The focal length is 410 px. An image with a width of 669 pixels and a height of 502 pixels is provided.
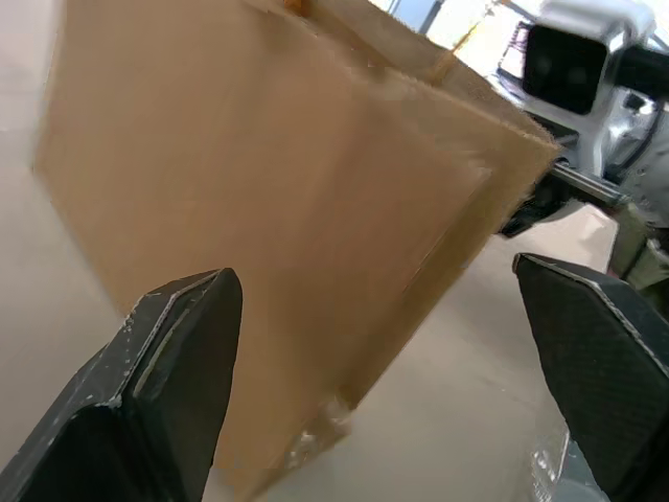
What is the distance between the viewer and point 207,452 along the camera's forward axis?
0.236 feet

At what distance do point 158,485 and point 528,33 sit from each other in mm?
203

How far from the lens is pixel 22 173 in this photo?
204 mm

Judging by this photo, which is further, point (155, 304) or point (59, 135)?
point (59, 135)

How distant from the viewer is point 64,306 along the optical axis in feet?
0.536

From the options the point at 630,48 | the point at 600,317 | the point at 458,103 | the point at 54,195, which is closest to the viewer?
the point at 600,317

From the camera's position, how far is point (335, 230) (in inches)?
4.05

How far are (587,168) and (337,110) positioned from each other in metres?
0.152

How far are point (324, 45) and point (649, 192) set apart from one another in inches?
10.53

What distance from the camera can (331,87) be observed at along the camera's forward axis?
103mm

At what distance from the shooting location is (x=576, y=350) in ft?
0.245

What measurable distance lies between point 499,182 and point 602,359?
0.039 meters

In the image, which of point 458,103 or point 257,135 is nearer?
point 458,103

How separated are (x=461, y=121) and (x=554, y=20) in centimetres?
11.6

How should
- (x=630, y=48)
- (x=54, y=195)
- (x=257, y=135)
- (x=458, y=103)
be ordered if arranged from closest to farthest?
(x=458, y=103)
(x=257, y=135)
(x=630, y=48)
(x=54, y=195)

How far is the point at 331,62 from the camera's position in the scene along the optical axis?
0.102 metres

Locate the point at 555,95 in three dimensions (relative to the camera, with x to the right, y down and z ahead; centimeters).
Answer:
(10.1, -7.2, 19.0)

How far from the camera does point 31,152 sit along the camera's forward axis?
0.217 m

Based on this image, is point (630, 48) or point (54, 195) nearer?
point (630, 48)

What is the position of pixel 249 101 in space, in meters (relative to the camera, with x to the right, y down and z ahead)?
(-0.024, -0.042, 0.117)

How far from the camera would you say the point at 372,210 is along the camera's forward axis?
98 millimetres

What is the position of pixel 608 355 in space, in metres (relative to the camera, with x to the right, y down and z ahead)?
(0.044, 0.017, 0.065)

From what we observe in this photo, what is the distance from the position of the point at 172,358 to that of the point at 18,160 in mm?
212
